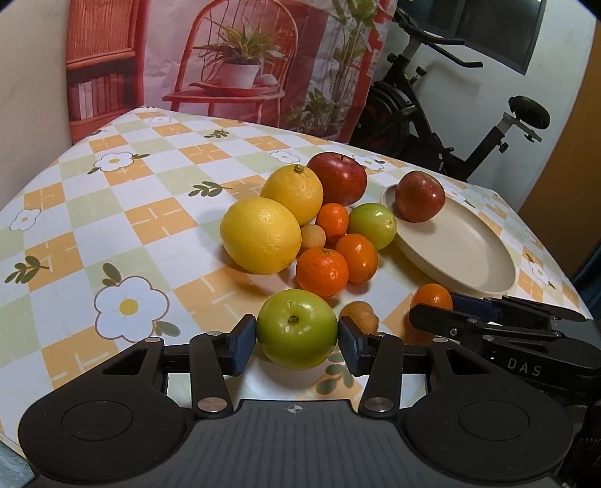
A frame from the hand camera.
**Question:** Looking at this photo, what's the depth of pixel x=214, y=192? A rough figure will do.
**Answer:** Approximately 289 mm.

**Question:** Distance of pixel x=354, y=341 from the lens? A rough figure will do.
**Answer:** Roughly 111 mm from the viewpoint.

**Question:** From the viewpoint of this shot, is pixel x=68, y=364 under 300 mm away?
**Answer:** Yes.

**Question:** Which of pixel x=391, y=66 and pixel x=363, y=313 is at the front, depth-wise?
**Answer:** The nearer one is pixel x=363, y=313.

